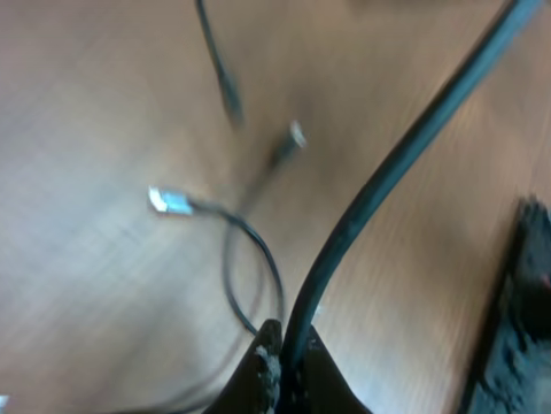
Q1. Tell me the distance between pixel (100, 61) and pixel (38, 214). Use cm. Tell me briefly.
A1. It's about 13.0 cm.

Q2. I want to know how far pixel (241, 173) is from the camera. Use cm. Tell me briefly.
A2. Looks like 33.0 cm.

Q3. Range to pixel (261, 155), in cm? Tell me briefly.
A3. 34.1 cm, roughly.

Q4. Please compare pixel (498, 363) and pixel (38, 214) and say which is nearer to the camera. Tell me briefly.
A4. Pretty sure it's pixel (38, 214).

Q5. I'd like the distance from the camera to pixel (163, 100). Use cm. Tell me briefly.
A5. About 31.7 cm from the camera.

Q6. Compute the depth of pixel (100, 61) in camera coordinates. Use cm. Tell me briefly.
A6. 30.5 cm from the camera.

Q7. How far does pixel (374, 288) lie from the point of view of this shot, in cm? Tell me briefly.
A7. Estimated at 35.6 cm.

